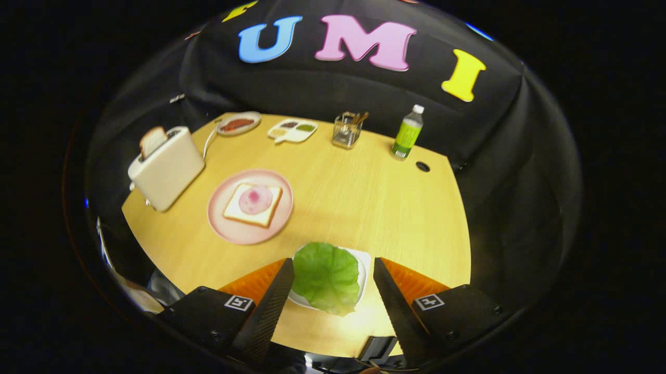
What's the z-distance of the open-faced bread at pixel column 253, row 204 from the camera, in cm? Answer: 31.9 cm.
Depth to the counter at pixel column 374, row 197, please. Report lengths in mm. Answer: 397 mm.
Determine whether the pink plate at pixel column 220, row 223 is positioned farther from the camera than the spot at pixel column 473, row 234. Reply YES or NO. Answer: NO.
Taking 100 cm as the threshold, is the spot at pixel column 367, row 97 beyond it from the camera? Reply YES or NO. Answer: NO.
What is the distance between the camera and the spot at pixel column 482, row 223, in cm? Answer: 54.0 cm.
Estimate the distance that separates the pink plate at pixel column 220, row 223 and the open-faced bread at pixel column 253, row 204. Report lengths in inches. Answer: 3.5 in.
